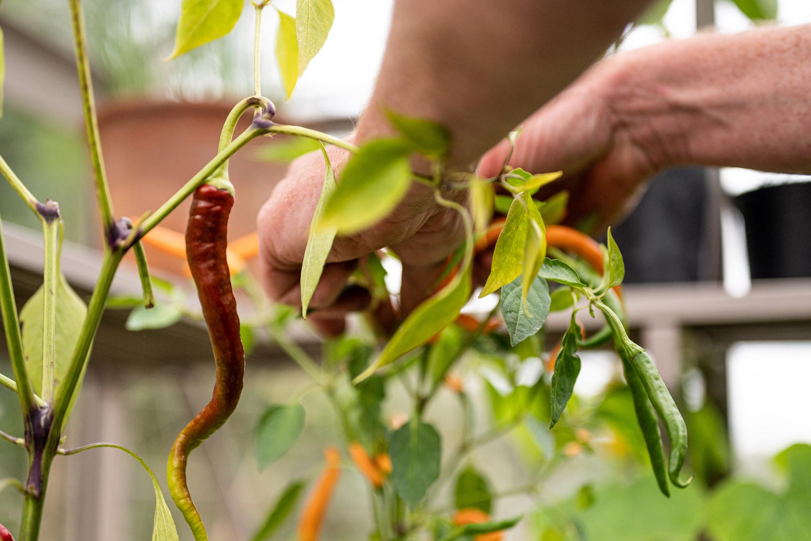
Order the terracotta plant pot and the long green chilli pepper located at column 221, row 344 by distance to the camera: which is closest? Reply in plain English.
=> That would be the long green chilli pepper.
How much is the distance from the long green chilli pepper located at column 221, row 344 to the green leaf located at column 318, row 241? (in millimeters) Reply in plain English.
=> 48 mm
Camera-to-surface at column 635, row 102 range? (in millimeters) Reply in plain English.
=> Roughly 501 mm.
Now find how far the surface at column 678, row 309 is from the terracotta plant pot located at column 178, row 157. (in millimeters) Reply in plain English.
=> Somewhere around 412 mm.
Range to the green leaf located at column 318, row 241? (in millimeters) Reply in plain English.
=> The depth is 280 mm.
